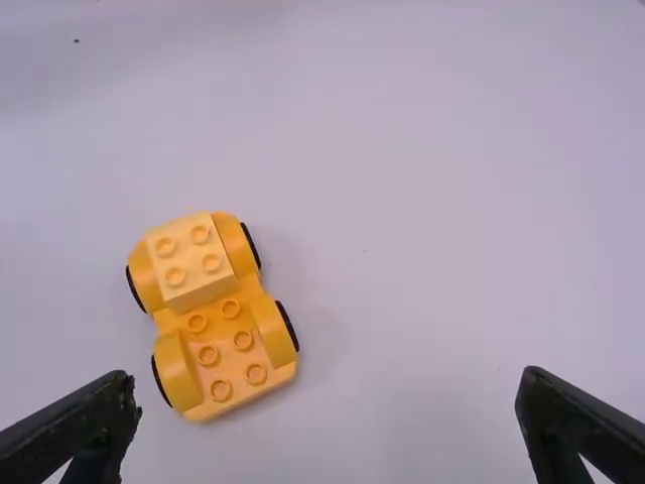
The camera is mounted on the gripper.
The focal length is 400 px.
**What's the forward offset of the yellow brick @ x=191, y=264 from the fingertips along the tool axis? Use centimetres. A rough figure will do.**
Roughly 8 centimetres

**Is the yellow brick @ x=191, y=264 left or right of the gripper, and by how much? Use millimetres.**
Left: 59 millimetres

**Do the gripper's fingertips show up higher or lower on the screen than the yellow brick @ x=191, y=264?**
Lower

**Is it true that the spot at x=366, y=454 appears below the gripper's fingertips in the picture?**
Yes

